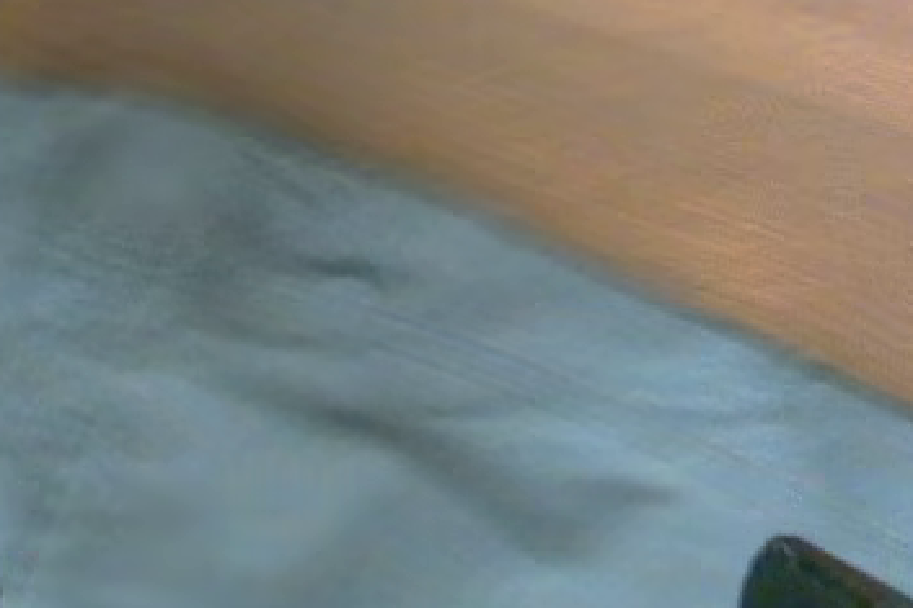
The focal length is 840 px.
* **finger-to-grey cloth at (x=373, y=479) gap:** 158 mm.
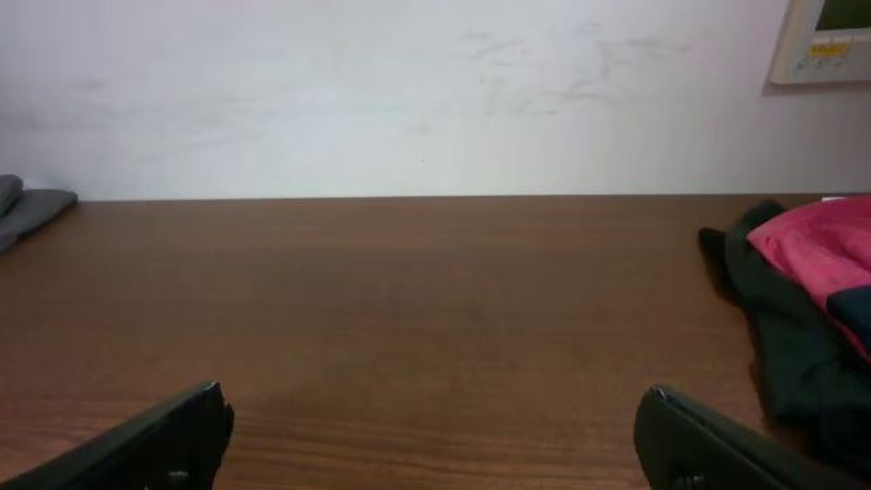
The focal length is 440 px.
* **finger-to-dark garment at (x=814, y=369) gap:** 338 mm.
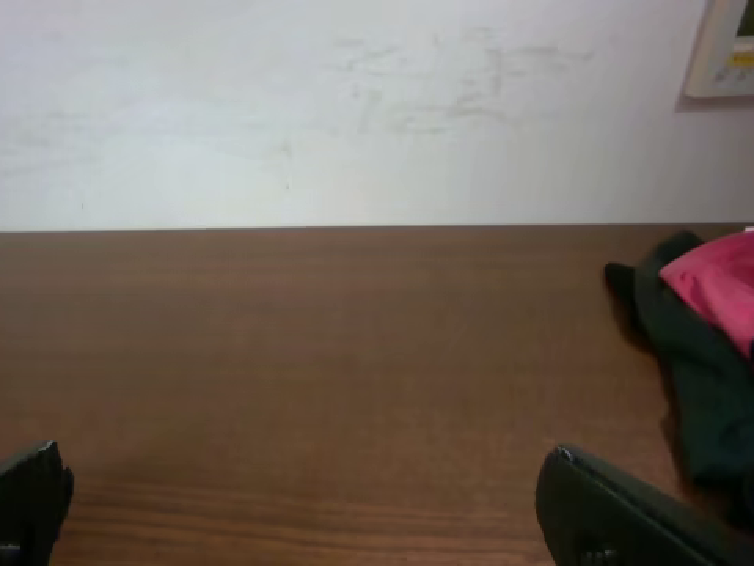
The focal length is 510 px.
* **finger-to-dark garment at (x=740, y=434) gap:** 332 mm.
